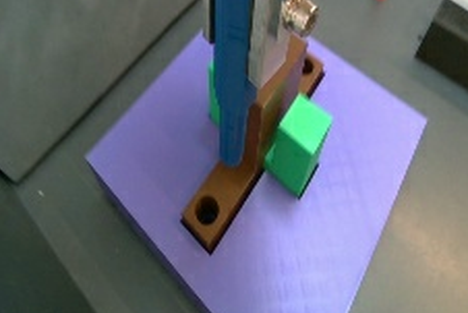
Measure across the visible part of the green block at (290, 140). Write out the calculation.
True size ≈ 3.3 cm
Opposite edges: (275, 133), (318, 154)
Apparent size = sqrt((318 - 275)^2 + (154 - 133)^2) = 48 px
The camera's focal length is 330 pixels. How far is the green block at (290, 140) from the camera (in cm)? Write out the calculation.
Depth = focal length * true size / apparent size = 330 * 3.3 / 48 = 22.7 cm
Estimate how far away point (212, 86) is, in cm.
27.8
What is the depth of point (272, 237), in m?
0.260
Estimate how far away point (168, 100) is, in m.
0.322
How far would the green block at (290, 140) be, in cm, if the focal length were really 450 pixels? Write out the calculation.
Depth = focal length * true size / apparent size = 450 * 3.3 / 48 = 30.9 cm
